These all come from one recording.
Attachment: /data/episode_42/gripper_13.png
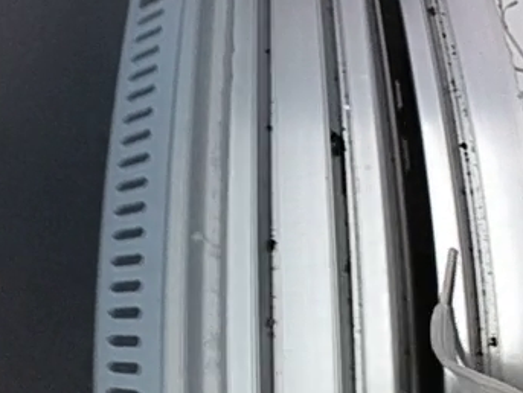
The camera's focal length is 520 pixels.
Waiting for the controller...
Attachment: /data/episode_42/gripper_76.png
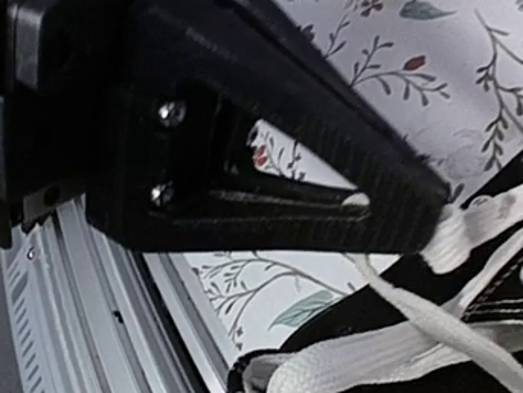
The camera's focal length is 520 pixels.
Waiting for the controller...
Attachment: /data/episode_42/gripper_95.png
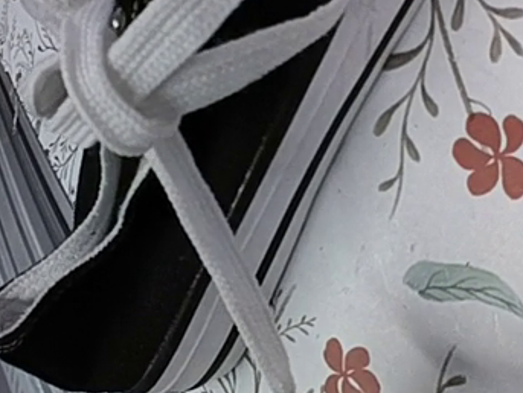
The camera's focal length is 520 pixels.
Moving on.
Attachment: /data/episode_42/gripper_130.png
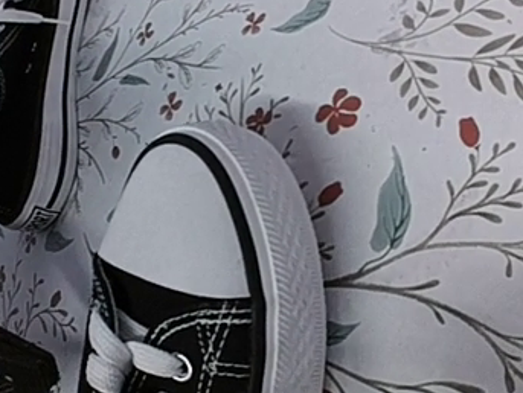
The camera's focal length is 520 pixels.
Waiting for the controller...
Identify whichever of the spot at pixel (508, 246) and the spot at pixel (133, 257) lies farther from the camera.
The spot at pixel (133, 257).
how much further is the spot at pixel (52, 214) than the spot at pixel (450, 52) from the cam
Close to 0.120 m.
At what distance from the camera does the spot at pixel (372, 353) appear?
About 0.144 m from the camera.
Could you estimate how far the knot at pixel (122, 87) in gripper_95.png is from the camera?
It's about 0.078 m away.
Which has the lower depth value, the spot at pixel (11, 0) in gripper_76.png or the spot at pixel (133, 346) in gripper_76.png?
That would be the spot at pixel (11, 0) in gripper_76.png.
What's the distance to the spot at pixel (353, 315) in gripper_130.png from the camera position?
Around 0.151 m.
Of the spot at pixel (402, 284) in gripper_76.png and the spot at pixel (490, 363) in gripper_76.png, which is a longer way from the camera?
The spot at pixel (402, 284) in gripper_76.png is further away.
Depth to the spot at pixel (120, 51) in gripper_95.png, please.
I'd say 0.077 m.
